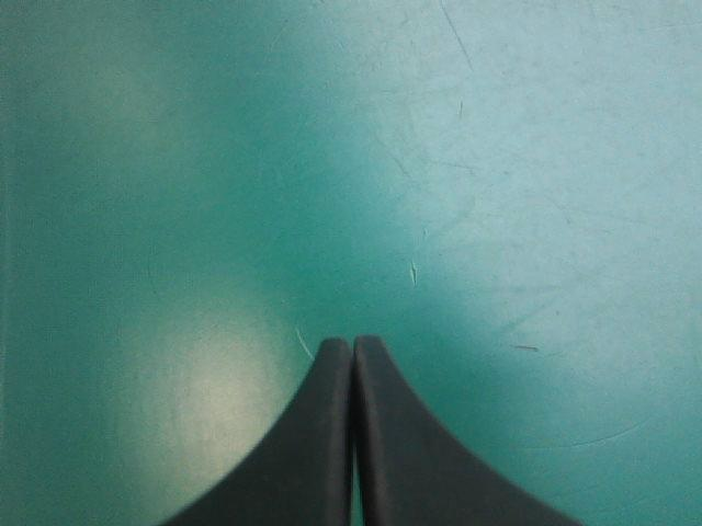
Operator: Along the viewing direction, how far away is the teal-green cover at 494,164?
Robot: about 22 cm
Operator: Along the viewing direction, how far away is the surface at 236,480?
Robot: about 7 cm
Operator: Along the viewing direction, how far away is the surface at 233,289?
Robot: about 23 cm
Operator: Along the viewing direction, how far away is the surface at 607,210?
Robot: about 21 cm
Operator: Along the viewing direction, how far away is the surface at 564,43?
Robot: about 22 cm
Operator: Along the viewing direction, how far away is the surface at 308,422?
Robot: about 8 cm
